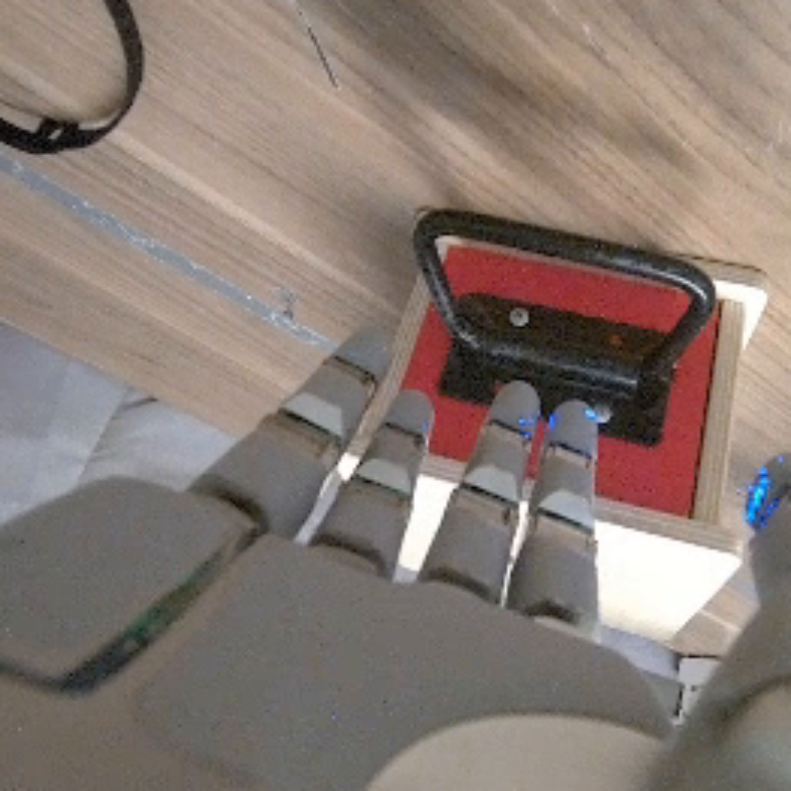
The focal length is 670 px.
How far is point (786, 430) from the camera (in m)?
0.35
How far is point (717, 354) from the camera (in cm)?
25.4
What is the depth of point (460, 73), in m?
0.23
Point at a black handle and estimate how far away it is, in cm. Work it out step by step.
Position in the image: (641, 264)
Opposite edges: (424, 272), (694, 335)
Size in the image = sqrt((694 - 424)^2 + (335 - 272)^2) = 277 px
True size ≈ 9.4 cm
Distance from the camera = focal length * true size / size in the image = 670 * 9.4 / 277 = 22.7 cm
